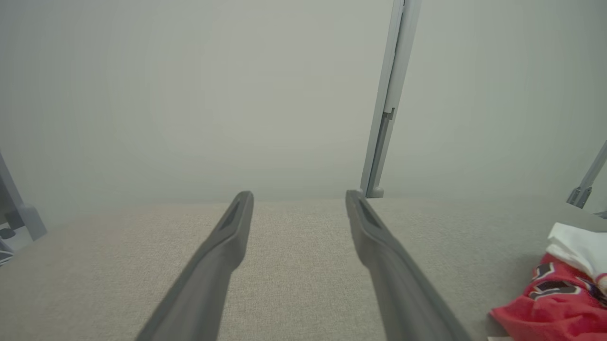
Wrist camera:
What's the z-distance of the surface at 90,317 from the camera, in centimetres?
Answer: 20.3
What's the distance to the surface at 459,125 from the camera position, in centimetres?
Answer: 74.0
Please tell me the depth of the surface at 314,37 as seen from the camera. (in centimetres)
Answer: 55.9
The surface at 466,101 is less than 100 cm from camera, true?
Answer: Yep
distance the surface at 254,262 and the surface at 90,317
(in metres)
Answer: 0.159
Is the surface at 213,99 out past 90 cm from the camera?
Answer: Nope
